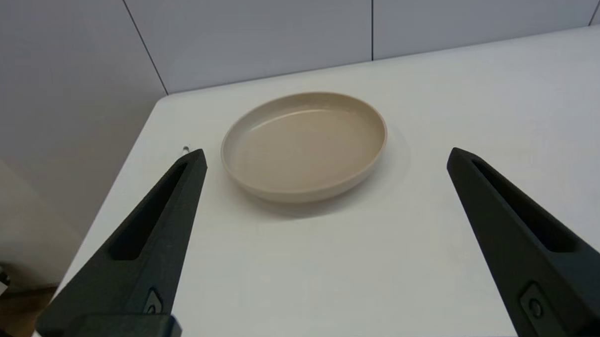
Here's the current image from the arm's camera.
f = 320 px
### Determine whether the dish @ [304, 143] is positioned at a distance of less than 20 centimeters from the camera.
Nope

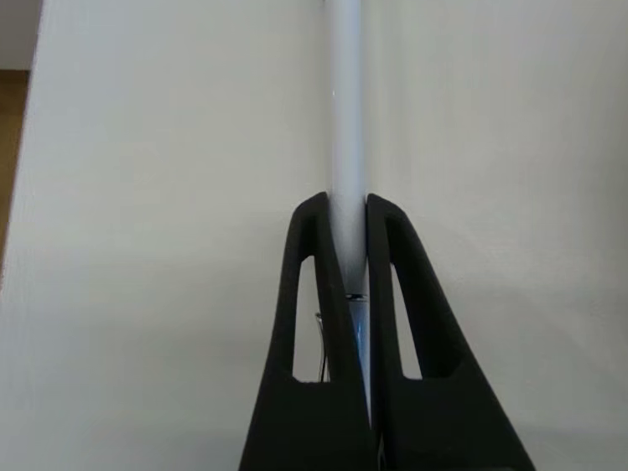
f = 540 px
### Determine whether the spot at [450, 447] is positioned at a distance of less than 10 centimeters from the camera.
Yep

